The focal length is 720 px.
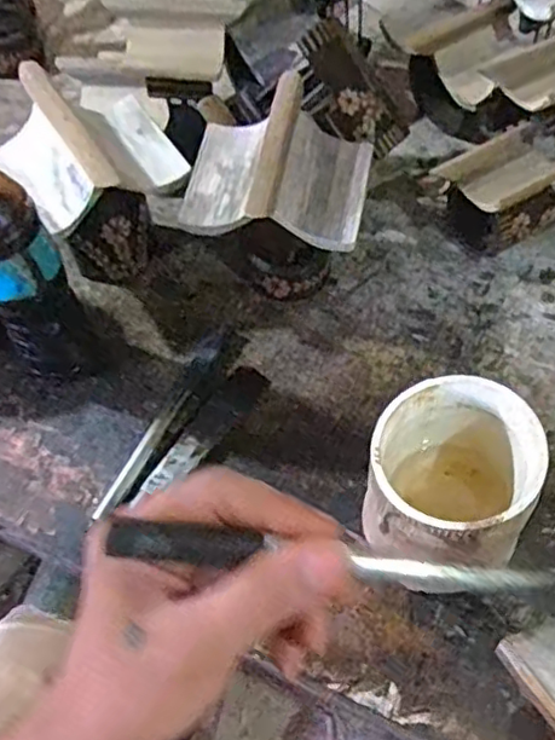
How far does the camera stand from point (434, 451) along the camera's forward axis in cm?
45.6

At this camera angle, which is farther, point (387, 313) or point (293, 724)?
point (293, 724)

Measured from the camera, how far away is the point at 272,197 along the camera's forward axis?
49.2 centimetres

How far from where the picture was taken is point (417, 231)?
25.15 inches

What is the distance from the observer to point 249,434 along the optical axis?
1.727 feet

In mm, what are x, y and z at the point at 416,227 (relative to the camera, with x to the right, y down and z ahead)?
(124, -121, 641)

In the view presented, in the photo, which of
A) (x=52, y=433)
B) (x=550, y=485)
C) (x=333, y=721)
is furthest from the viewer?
(x=333, y=721)

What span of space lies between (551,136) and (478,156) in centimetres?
5.9

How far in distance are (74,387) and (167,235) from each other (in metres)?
0.145

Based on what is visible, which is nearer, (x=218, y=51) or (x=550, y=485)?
(x=550, y=485)

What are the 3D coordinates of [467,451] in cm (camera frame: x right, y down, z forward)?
(12.3, 5.3, 44.9)

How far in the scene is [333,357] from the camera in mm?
565

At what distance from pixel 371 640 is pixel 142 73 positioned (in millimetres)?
458

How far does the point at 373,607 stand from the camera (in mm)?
447

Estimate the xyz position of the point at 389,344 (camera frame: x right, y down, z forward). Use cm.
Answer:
(9.0, -1.9, 56.8)

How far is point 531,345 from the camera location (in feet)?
1.821

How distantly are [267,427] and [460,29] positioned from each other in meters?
0.377

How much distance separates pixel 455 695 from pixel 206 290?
36.2 cm

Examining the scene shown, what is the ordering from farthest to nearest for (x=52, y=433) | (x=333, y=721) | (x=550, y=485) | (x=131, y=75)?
1. (x=333, y=721)
2. (x=131, y=75)
3. (x=52, y=433)
4. (x=550, y=485)

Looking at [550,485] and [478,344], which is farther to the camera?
[478,344]

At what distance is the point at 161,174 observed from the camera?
554mm

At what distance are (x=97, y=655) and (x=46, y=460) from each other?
0.293 meters

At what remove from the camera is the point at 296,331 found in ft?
1.894
